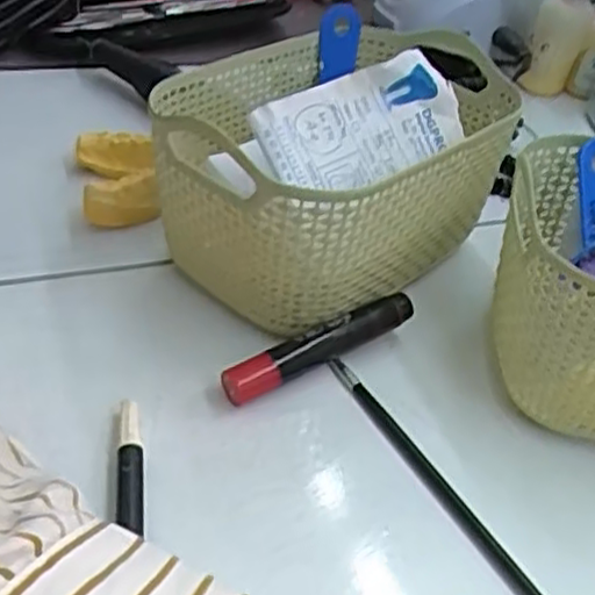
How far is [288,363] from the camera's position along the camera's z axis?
0.330 metres

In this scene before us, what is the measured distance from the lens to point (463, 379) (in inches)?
13.87

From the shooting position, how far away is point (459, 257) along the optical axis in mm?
417

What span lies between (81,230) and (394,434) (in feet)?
0.616

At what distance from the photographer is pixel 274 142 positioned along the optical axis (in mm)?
332

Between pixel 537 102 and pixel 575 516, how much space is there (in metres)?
0.329

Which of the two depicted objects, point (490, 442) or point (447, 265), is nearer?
point (490, 442)

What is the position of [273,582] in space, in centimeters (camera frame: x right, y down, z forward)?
(-0.8, 9.4, 27.2)

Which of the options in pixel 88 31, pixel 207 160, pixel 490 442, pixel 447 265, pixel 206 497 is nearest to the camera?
pixel 206 497

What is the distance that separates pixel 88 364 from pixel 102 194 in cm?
10.2

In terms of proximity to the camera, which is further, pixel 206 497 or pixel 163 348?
pixel 163 348

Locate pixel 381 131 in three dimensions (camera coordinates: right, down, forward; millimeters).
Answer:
(38, -75, 364)

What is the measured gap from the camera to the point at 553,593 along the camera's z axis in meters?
0.274

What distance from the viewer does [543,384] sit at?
31.4cm

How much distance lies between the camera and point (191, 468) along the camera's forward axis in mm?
305

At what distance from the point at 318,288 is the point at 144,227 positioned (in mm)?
124

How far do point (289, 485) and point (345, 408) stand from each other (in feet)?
0.138

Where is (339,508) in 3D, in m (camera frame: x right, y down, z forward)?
(0.015, 0.076, 0.294)

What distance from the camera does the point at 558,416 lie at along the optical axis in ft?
1.039

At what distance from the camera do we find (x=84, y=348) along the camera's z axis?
0.344 meters

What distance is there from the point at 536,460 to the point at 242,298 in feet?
0.450

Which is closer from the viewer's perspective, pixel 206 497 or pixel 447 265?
pixel 206 497

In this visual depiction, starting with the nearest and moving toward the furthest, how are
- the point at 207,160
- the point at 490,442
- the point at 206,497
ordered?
the point at 206,497
the point at 490,442
the point at 207,160
